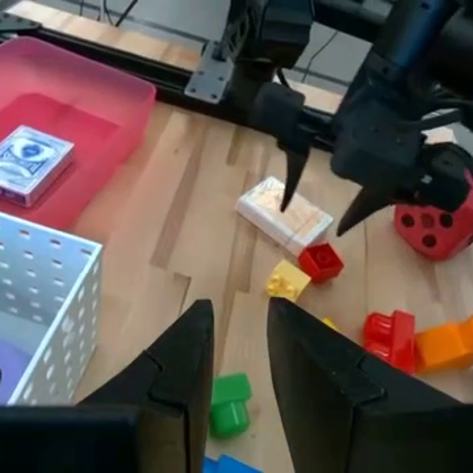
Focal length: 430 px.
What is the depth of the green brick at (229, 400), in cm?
29.8
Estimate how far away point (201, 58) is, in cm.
65.7
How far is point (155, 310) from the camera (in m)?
0.377
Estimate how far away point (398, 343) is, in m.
0.368
